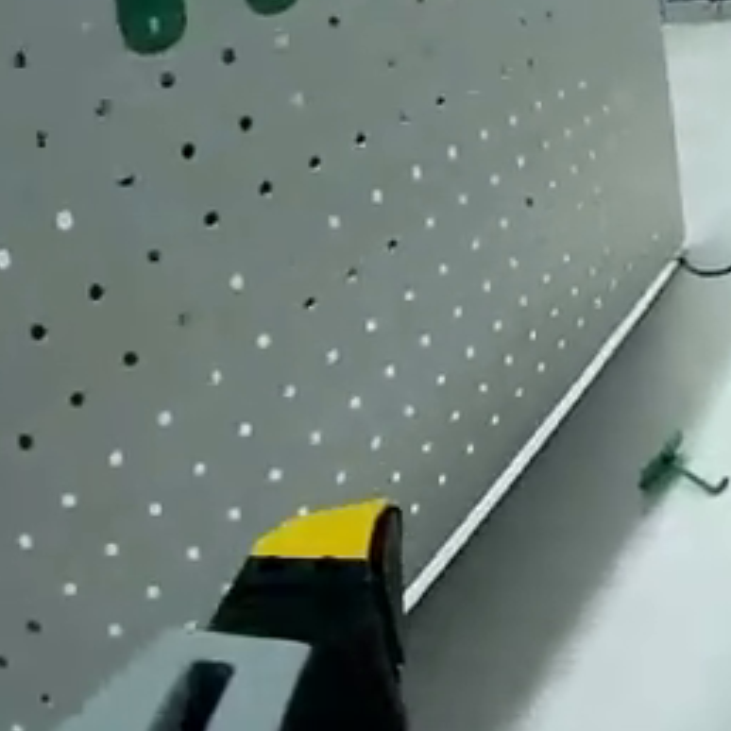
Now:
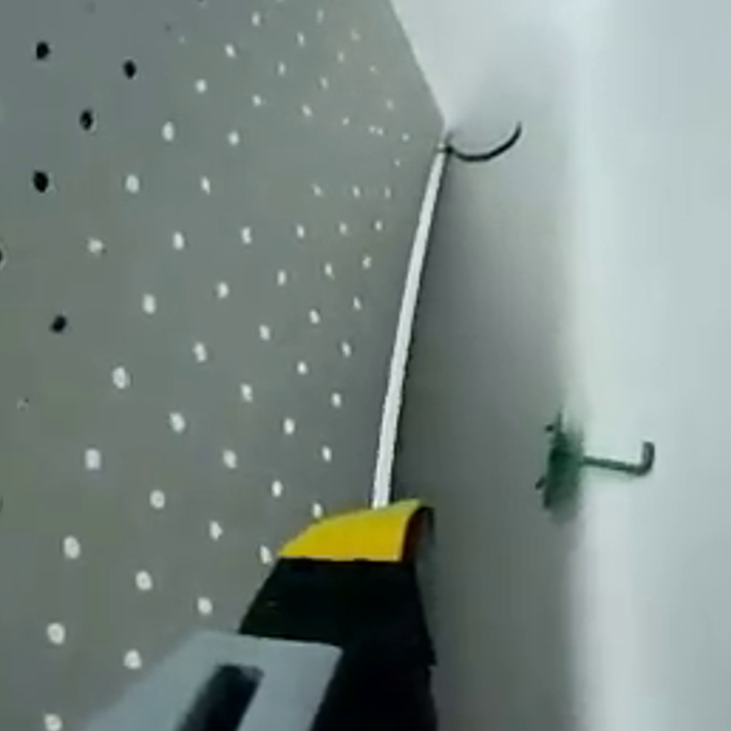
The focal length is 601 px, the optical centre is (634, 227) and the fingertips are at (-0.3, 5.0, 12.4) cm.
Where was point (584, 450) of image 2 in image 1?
[684, 468]
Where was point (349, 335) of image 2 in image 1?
[529, 380]
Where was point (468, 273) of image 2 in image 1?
[657, 346]
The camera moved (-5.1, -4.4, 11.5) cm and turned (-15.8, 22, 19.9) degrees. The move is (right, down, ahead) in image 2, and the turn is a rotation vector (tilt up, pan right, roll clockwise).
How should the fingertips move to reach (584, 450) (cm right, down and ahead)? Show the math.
In image 1: (684, 468)
Lens distortion: large, but it has little effect on this depth
With the camera's turn undone = (684, 468) rotated by (15.8, -22, -19.9) degrees = (505, 305)
Shift in y = 305 − 450 = -145 px
Pixels from centre = 305 − 227 = 78 px
Depth = (focal length × move down − pixels from centre × move ahead) ÷ shift = (601 × (-4.4) − 78 × 11.5) ÷ (-145) = (-2644.4 − 897) ÷ (-145) = -3541.4 ÷ (-145) = 24.4 cm
Right of the camera ≈ -2.1 cm
Down from the camera ≈ 9.6 cm
Offset = (right, down, depth) − fingertips = (-2.1, 9.6, 24.4) − (-0.3, 5.0, 12.4) = (-1.8, 4.6, 12.0) cm
Would the fingertips close on that exact spot? no
